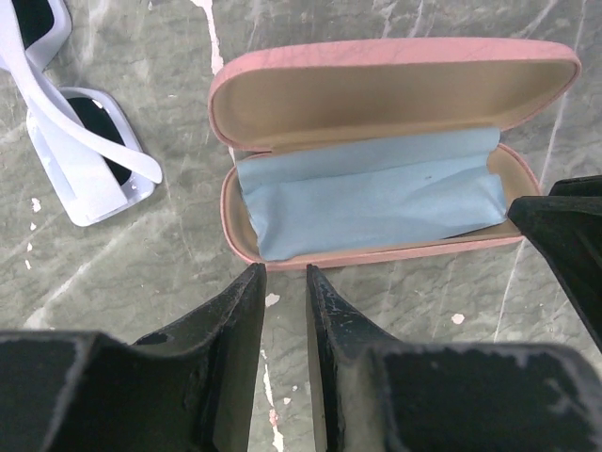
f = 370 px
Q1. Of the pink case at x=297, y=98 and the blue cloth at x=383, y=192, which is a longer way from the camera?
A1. Of the two, the pink case at x=297, y=98 and the blue cloth at x=383, y=192, the farther is the blue cloth.

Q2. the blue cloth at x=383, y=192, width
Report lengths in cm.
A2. The blue cloth at x=383, y=192 measures 5.3 cm across.

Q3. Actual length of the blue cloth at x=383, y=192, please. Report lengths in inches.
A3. The real-world length of the blue cloth at x=383, y=192 comes to approximately 5.2 in.

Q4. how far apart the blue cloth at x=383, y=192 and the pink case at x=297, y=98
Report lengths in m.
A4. In the real scene, the blue cloth at x=383, y=192 and the pink case at x=297, y=98 are separated by 0.068 m, point to point.

